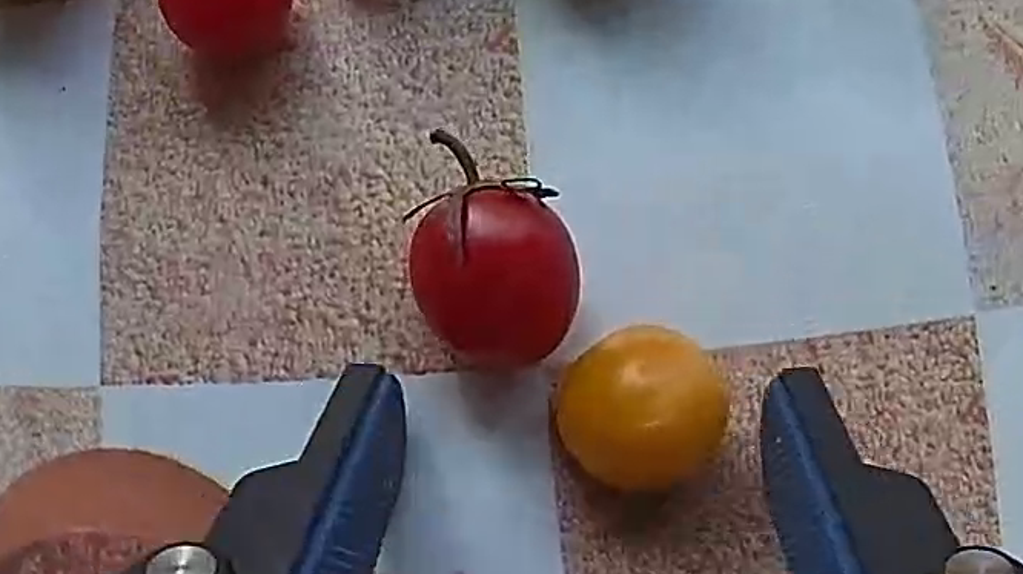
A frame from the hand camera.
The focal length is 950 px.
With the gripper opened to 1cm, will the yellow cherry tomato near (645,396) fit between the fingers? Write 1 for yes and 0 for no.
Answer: 0
